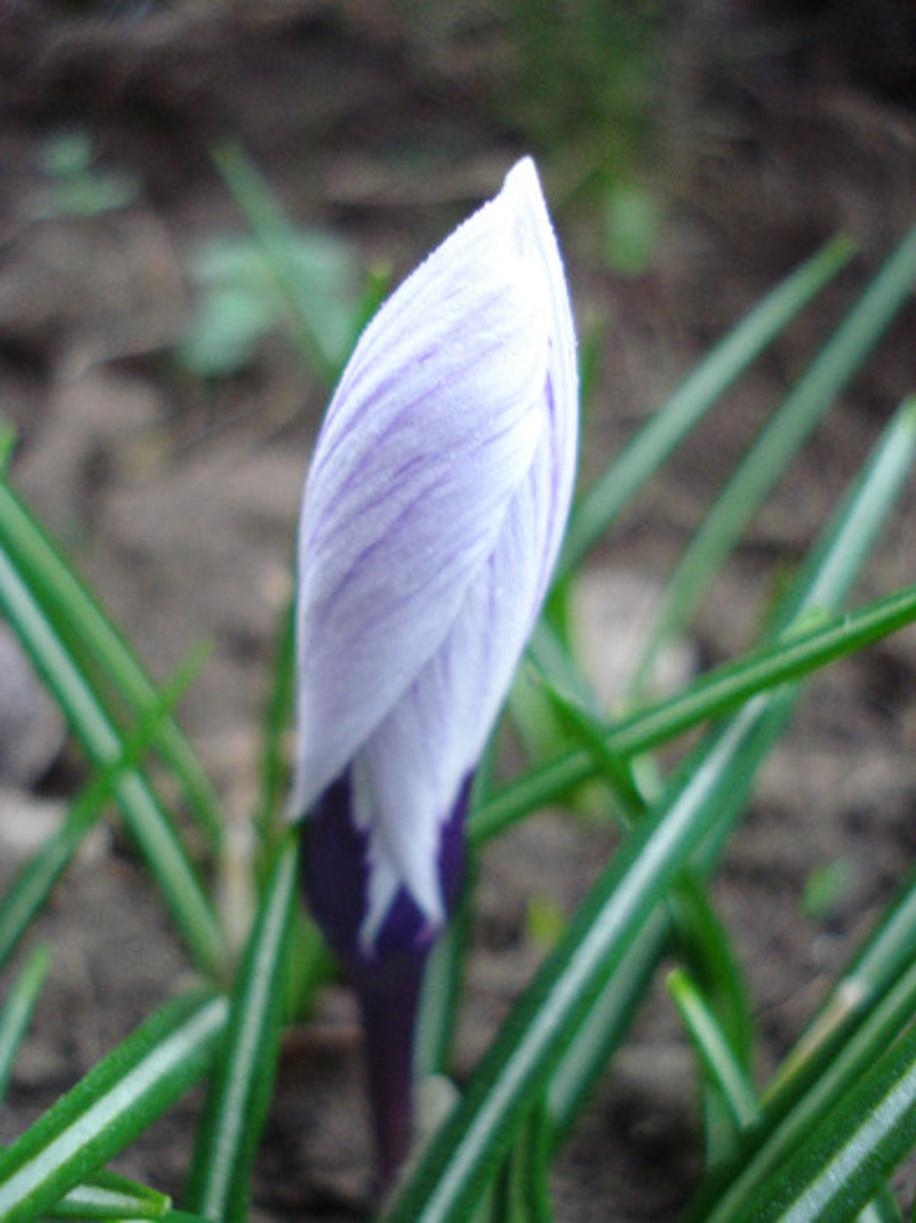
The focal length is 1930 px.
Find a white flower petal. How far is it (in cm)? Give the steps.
Position in the image: (413, 481)
Endpoints: (301, 807), (516, 192)
Span in pixels = sqrt((516 - 301)^2 + (807 - 192)^2) = 651 px
Actual span: about 3.9 cm
Distance from the camera = focal length * actual span / span in pixels = 1930 * 3.9 / 651 = 11.6 cm
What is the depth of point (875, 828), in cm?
21.5
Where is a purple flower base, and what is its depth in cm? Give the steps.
Position in the image: (383, 960)
Endpoints: (346, 774), (392, 1179)
Span in pixels = sqrt((392 - 346)^2 + (1179 - 774)^2) = 408 px
Actual span: about 3.0 cm
Distance from the camera = focal length * actual span / span in pixels = 1930 * 3.0 / 408 = 14.2 cm
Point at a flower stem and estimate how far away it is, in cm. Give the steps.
Position in the image: (390, 1056)
Endpoints: (383, 1196), (392, 960)
Span in pixels = sqrt((392 - 383)^2 + (1196 - 960)^2) = 236 px
Actual span: about 1.8 cm
Distance from the camera = focal length * actual span / span in pixels = 1930 * 1.8 / 236 = 14.7 cm
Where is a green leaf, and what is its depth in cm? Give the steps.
Position in the image: (248, 1054)
Endpoints: (215, 1221), (294, 830)
Span in pixels = sqrt((294 - 215)^2 + (1221 - 830)^2) = 399 px
Actual span: about 2.9 cm
Distance from the camera = focal length * actual span / span in pixels = 1930 * 2.9 / 399 = 14.0 cm
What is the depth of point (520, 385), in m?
0.112
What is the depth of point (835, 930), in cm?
20.3
